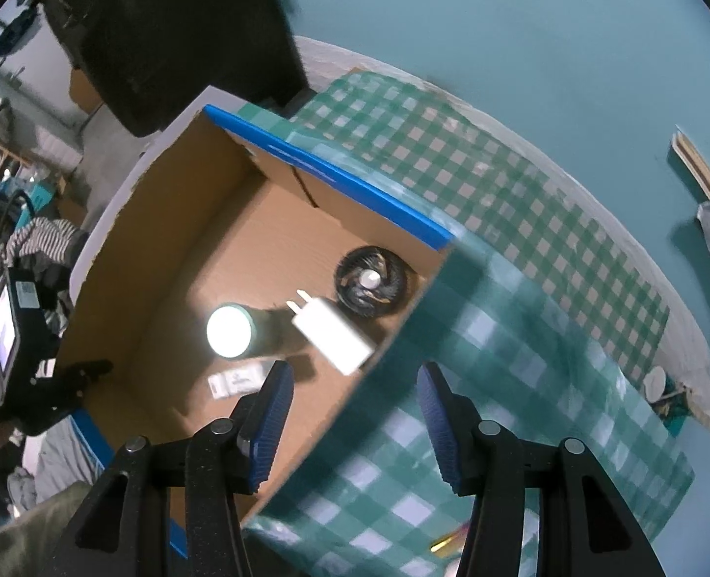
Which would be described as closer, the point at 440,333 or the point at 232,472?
the point at 232,472

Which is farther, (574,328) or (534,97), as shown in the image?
(534,97)

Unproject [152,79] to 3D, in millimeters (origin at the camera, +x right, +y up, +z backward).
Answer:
(-500, 521, -484)

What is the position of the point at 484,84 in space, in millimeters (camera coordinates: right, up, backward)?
(285, 454, -515)

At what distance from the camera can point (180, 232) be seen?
0.27 m

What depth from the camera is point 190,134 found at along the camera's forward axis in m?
0.20

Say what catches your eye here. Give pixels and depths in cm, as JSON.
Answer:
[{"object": "white charger", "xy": [329, 336], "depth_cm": 21.6}, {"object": "small white carton", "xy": [234, 380], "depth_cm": 21.7}, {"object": "green tin", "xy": [230, 331], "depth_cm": 21.2}, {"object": "cardboard box", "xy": [249, 250], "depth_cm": 28.9}, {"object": "checked cloth", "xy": [514, 319], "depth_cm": 25.0}, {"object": "black round fan", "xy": [372, 280], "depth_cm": 24.1}]

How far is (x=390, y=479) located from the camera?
0.24 meters

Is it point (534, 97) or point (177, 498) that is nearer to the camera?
point (177, 498)

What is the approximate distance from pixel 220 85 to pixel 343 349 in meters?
0.88

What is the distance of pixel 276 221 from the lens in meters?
0.29

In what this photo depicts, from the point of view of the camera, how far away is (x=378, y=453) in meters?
0.24

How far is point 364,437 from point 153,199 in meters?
0.28

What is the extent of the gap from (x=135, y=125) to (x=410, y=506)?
117.7 centimetres

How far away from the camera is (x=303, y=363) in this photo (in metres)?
0.27

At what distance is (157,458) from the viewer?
0.06m

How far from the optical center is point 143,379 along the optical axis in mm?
279

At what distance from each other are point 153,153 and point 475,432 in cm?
48.0
